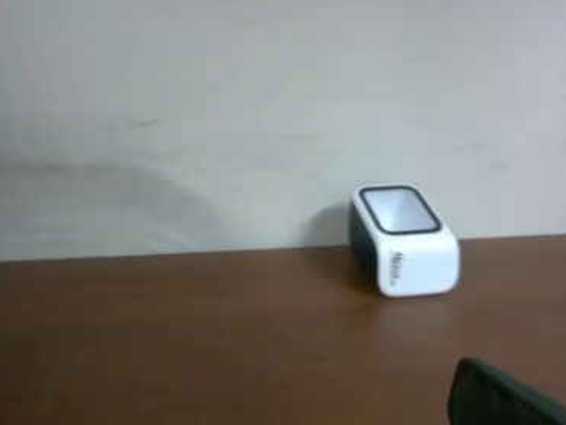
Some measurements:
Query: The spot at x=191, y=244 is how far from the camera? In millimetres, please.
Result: 653 millimetres
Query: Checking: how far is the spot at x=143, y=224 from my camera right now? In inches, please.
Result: 25.0 inches
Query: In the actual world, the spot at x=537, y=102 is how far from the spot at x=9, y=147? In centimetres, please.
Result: 66.2 centimetres
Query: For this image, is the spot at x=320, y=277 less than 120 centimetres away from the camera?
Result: yes
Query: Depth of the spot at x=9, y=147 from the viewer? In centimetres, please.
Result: 57.2 centimetres
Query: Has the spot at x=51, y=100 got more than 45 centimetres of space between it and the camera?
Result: yes
